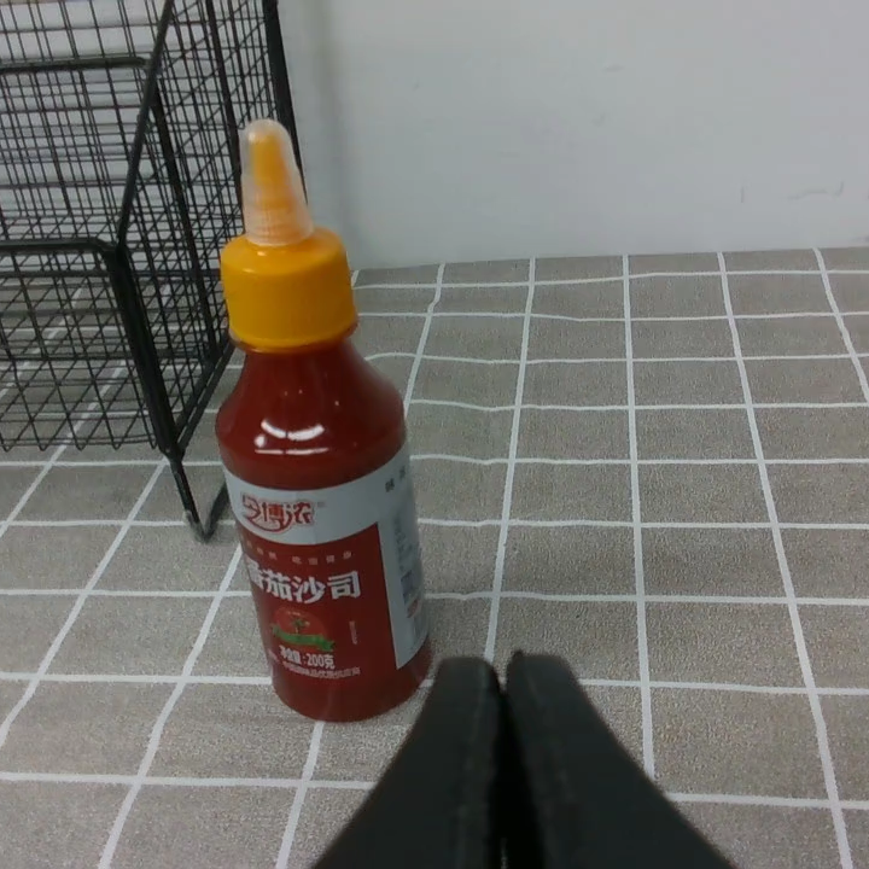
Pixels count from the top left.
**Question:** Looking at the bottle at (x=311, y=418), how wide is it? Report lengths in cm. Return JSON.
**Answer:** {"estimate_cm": 4.9}

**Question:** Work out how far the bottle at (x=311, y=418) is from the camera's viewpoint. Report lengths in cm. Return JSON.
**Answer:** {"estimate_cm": 27.5}

